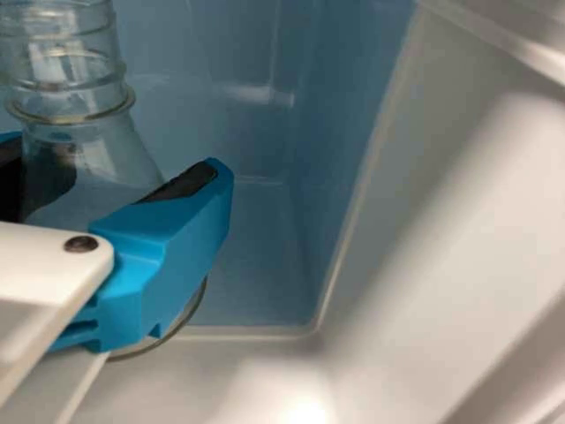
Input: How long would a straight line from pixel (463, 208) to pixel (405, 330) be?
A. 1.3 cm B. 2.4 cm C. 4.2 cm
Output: C. 4.2 cm
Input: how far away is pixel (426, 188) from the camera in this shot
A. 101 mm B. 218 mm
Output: A. 101 mm
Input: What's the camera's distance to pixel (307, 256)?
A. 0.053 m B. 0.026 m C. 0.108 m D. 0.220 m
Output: D. 0.220 m
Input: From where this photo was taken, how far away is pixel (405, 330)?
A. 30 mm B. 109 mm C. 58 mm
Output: B. 109 mm
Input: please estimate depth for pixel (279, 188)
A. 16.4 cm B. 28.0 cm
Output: B. 28.0 cm
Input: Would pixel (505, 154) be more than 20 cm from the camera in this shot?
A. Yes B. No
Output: B. No
